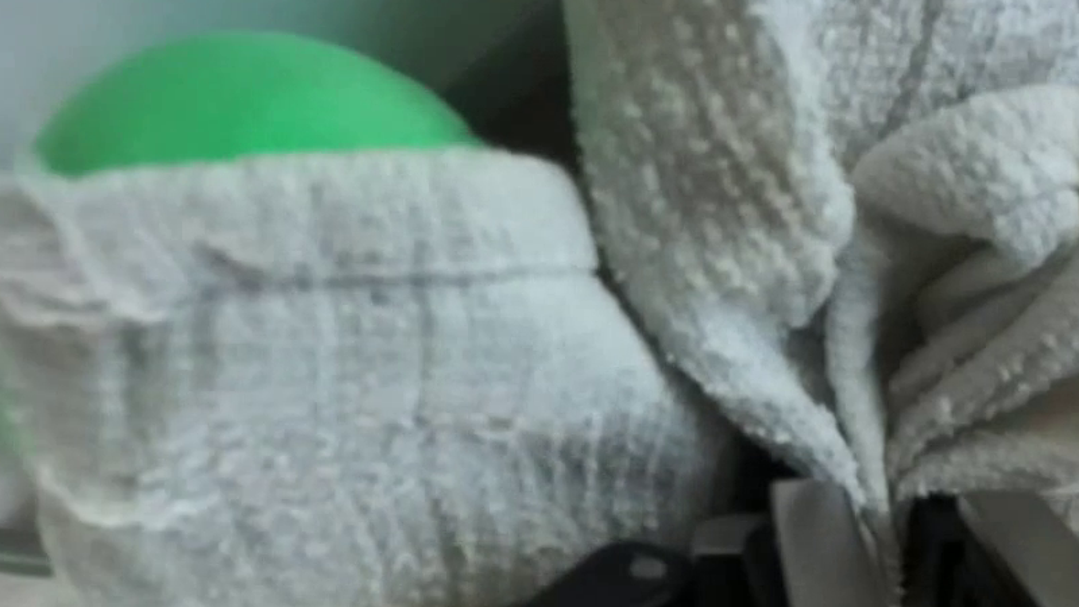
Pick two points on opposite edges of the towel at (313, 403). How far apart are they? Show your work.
Physical size ≈ 6.6 cm
Edge pixels: (36, 480), (626, 317)
Size in pixels = √((626 − 36)² + (480 − 317)²) = 612 px
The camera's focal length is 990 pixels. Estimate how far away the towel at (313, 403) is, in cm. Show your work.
Distance = focal length × physical size / size in pixels = 990 × 6.6 / 612 = 10.7 cm
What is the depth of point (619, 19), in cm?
11.7
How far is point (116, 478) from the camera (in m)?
0.10
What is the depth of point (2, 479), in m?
0.18
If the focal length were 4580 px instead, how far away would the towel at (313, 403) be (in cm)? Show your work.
Distance = focal length × physical size / size in pixels = 4580 × 6.6 / 612 = 49.4 cm
